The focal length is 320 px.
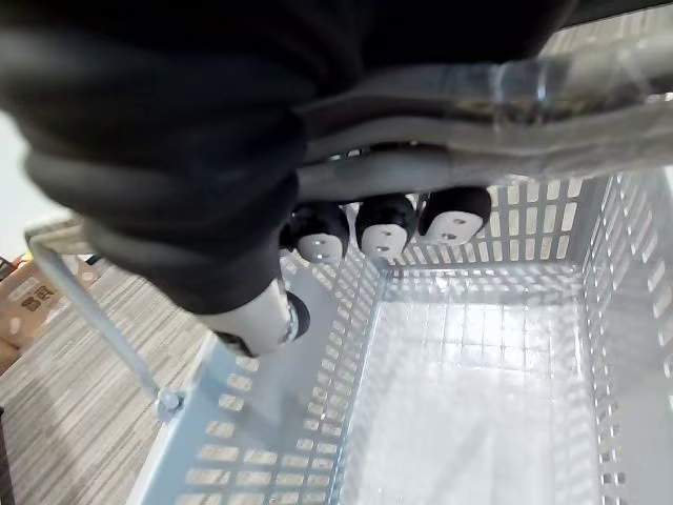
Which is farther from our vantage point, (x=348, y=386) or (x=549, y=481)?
(x=348, y=386)

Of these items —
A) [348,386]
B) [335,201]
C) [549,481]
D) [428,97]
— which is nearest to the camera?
[428,97]

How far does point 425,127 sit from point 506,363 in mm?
297

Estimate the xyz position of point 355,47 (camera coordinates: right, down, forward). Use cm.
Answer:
(0.5, -3.9, 5.8)

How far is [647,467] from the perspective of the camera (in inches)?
5.23

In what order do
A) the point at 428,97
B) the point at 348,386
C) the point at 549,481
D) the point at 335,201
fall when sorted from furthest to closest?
the point at 348,386
the point at 549,481
the point at 335,201
the point at 428,97

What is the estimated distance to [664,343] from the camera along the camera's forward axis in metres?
0.13

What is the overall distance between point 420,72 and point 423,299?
0.32 metres

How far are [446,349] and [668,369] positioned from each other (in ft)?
0.68

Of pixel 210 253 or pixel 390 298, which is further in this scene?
pixel 390 298

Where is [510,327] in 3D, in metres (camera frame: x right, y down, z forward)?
(0.179, 0.061, 0.312)

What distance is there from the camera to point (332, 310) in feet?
0.98

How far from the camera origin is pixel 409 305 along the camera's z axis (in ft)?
1.19

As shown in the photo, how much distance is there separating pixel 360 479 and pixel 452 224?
0.29 m

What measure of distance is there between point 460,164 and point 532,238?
273mm

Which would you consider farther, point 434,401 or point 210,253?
point 434,401

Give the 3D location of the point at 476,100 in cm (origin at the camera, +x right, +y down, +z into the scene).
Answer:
(3.0, -3.4, 6.5)

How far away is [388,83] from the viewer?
0.218 ft

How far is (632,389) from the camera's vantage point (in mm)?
160

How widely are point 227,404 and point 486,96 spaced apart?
0.628ft

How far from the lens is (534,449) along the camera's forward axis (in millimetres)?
259

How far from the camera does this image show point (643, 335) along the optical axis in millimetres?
151

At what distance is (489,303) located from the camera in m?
0.33
